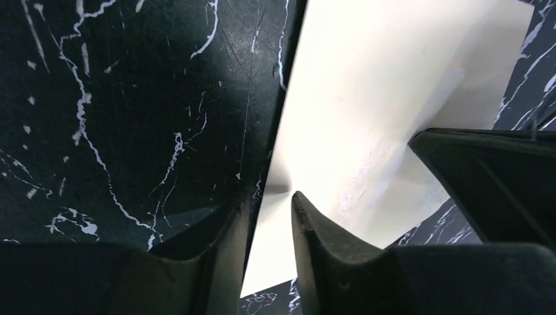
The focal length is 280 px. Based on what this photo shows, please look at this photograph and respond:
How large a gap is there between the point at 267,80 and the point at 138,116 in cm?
5.0

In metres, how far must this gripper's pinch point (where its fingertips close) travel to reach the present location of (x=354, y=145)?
0.056

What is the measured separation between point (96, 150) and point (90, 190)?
0.020 m

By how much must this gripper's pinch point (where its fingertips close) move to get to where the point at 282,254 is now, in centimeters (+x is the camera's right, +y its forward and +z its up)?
(1.0, 5.9, -5.1)

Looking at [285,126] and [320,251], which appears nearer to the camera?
[320,251]

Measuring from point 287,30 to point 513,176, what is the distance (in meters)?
0.129

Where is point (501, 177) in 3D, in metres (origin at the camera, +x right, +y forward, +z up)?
(0.114, 0.140, -0.009)

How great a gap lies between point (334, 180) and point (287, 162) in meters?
0.042

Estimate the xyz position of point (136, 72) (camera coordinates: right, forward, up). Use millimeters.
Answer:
(-44, 91, 28)

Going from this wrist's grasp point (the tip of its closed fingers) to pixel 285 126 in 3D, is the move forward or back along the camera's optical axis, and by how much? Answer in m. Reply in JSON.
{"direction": "back", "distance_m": 0.019}

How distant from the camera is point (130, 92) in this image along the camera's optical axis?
9.4 centimetres

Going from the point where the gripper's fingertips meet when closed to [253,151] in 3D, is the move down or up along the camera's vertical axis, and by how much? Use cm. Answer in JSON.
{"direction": "up", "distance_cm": 2.2}

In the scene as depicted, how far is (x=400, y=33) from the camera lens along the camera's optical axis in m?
0.123

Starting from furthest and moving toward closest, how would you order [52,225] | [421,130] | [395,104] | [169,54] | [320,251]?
[421,130] > [395,104] > [52,225] > [169,54] > [320,251]

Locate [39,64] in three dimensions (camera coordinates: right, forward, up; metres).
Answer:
(-0.066, 0.079, 0.027)

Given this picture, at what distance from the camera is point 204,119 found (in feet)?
0.366

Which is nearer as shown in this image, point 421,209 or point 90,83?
point 90,83

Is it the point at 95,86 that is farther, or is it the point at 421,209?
the point at 421,209

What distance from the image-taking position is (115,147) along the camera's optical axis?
0.341ft

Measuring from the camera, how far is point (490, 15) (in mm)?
138

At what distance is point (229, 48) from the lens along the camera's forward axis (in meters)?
0.098

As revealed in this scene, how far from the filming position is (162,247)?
7.6 cm

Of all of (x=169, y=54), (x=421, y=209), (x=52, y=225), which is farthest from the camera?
(x=421, y=209)

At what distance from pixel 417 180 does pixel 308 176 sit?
0.363 ft

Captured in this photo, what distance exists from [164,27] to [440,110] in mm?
163

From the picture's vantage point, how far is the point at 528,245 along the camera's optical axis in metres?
0.034

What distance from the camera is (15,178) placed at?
0.316 feet
